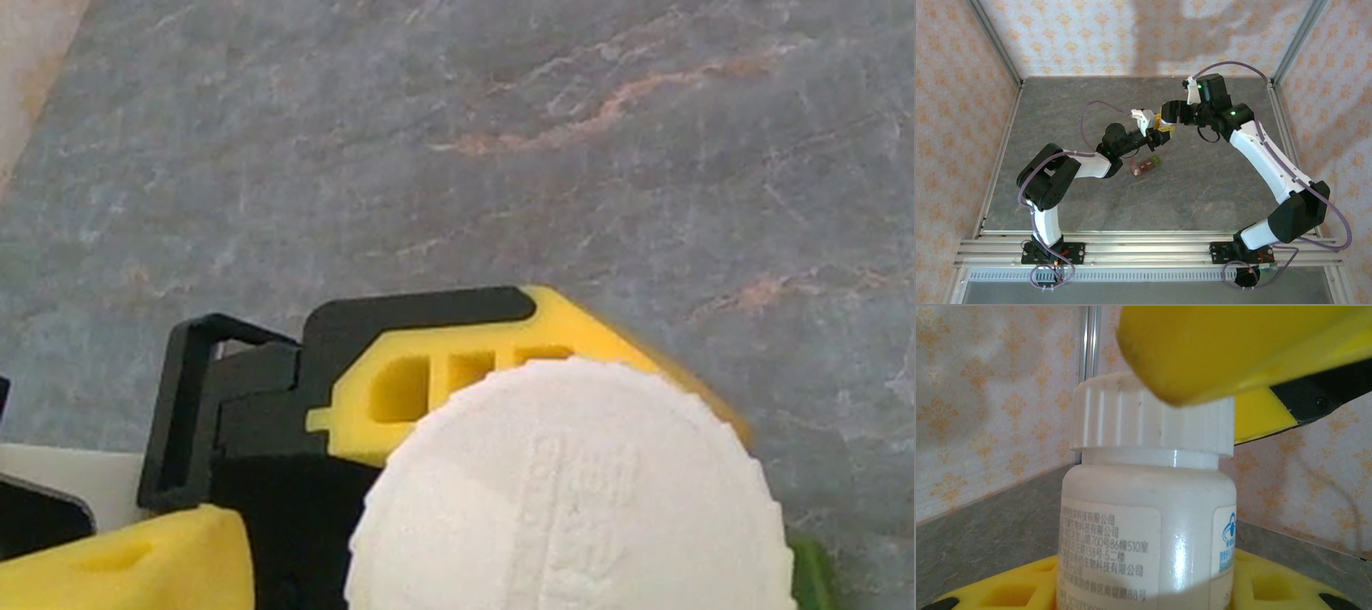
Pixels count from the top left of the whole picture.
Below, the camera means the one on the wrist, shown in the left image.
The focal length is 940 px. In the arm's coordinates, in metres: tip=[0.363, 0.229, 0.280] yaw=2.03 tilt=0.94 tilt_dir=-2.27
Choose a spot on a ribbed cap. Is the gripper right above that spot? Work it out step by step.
Ribbed cap: at (576, 575)
Where the gripper would land: (591, 554)
Offset right in the picture ≈ 0.004 m
Offset up in the picture ≈ -0.002 m
Picture right, in the arm's axes = (cos(yaw), sin(yaw)) = (cos(2.03), sin(2.03)) = (-0.443, 0.896)
Picture up, in the arm's axes = (-sin(yaw), cos(yaw)) = (-0.896, -0.443)
Move = offset right × picture right + offset up × picture up = 0.004 × (-0.443, 0.896) + (-0.002) × (-0.896, -0.443) = (0.000, 0.004) m
Target = tip + move = (0.363, 0.229) + (0.000, 0.004) = (0.363, 0.233) m
Length of the move = √(0.000² + 0.004²) = 0.004 m
Lined up (within 0.02 m)? 0.004 < 0.02, so yes
